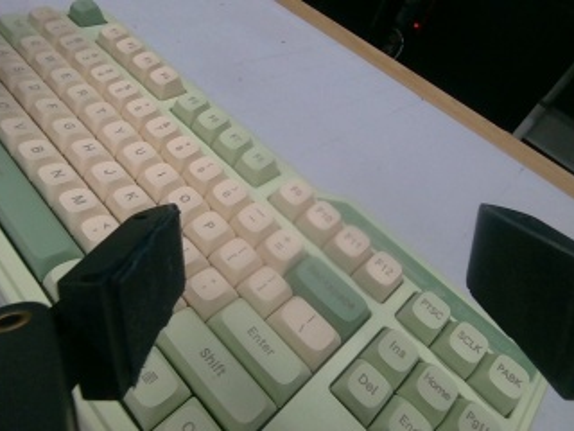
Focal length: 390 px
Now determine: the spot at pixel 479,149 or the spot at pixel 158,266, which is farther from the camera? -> the spot at pixel 479,149
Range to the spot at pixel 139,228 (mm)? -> approximately 84 millimetres
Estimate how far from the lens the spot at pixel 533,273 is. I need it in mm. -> approximately 78 millimetres
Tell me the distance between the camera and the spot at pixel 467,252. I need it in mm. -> approximately 259 millimetres
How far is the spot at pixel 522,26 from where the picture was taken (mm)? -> approximately 1403 millimetres
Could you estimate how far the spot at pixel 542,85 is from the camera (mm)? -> approximately 1386 millimetres
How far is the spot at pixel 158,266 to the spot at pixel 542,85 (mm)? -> approximately 1687 millimetres
